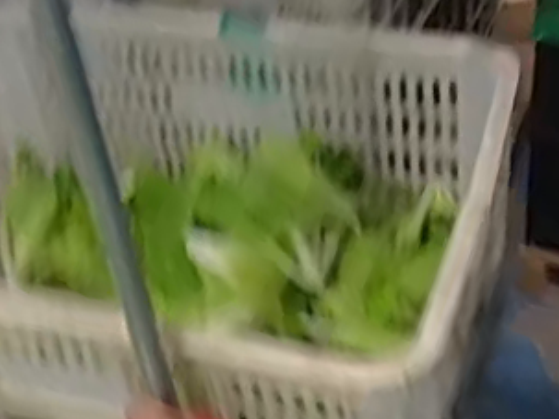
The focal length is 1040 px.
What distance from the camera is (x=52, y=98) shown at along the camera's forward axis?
3.873 ft

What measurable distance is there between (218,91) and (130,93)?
104mm

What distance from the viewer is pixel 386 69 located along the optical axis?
1025 millimetres

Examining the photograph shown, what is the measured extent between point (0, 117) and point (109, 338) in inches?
19.15

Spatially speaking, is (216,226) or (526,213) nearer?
(216,226)

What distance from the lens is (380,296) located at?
0.980 meters

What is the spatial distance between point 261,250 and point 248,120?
0.634ft

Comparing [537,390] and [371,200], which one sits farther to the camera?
[537,390]

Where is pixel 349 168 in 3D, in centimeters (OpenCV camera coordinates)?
(7.7, -4.4, 113.4)

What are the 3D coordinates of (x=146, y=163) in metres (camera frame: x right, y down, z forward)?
(-0.152, -0.053, 1.199)

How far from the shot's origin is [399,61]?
1.014m

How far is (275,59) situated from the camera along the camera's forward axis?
1065 millimetres

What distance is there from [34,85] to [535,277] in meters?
1.225

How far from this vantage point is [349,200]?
3.296 feet

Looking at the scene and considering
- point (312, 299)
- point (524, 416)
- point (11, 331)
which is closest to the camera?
point (11, 331)

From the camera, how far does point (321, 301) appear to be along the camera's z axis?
970 mm

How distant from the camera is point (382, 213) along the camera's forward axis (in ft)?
3.737

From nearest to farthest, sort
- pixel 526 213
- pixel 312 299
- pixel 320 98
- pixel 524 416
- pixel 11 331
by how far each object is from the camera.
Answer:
pixel 11 331, pixel 312 299, pixel 320 98, pixel 524 416, pixel 526 213

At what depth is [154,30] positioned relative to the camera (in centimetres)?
109.5

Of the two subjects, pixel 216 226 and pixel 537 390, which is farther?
pixel 537 390

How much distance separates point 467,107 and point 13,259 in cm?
57.0

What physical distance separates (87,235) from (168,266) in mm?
264

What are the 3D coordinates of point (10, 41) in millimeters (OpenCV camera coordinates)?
(-291, -182, 1137)
